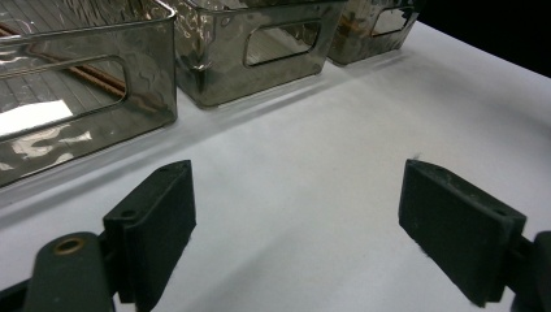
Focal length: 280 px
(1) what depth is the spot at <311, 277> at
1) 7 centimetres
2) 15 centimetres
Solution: 2
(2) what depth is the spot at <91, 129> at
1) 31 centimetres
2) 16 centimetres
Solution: 2
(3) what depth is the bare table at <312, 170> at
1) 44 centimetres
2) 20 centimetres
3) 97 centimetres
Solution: 2
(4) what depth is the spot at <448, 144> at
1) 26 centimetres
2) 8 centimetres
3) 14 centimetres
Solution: 1
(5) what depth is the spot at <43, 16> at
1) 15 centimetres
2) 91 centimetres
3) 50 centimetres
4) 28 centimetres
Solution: 4
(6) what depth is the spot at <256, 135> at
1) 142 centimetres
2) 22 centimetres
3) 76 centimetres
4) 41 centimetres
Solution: 2
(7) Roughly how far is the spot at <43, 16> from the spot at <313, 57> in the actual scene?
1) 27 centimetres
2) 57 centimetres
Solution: 1
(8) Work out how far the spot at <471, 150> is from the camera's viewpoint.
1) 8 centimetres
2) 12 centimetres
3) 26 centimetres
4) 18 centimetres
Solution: 3
